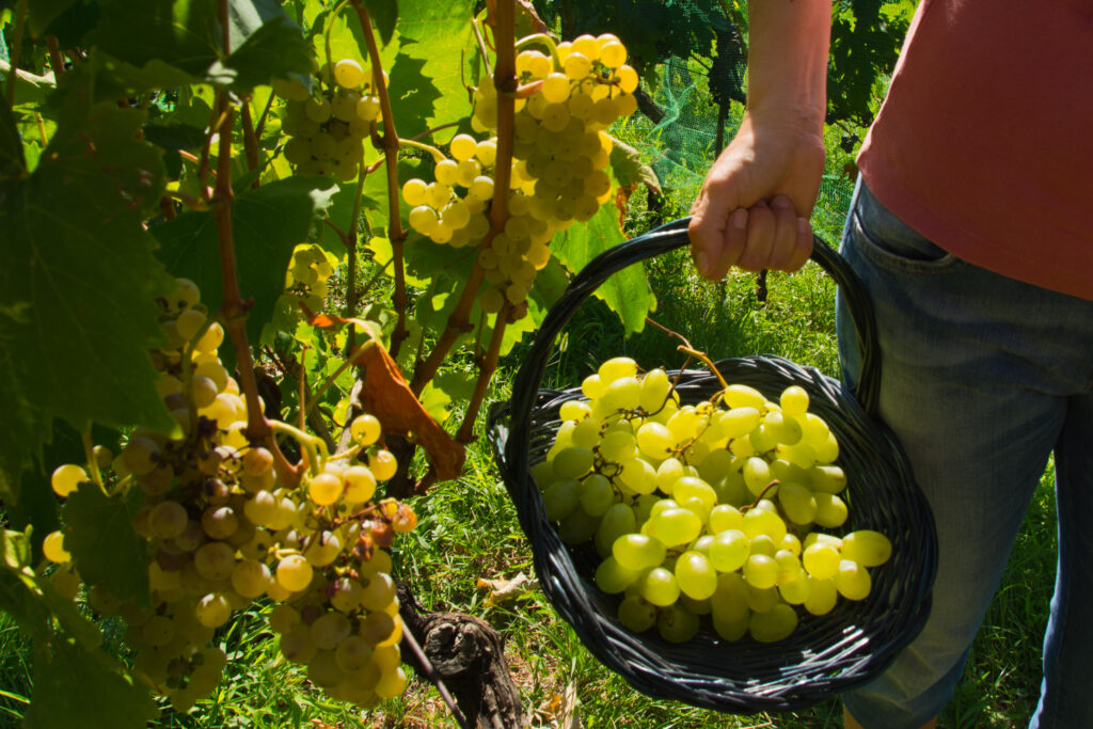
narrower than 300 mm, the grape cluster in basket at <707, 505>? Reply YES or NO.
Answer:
YES
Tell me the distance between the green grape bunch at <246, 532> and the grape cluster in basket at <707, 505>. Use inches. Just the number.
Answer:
17.0
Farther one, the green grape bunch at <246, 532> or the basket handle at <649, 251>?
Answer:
basket handle
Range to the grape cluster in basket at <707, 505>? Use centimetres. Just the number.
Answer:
90.9
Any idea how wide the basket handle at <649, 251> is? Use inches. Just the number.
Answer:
9.3
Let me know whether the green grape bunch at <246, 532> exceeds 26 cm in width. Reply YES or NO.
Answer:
NO
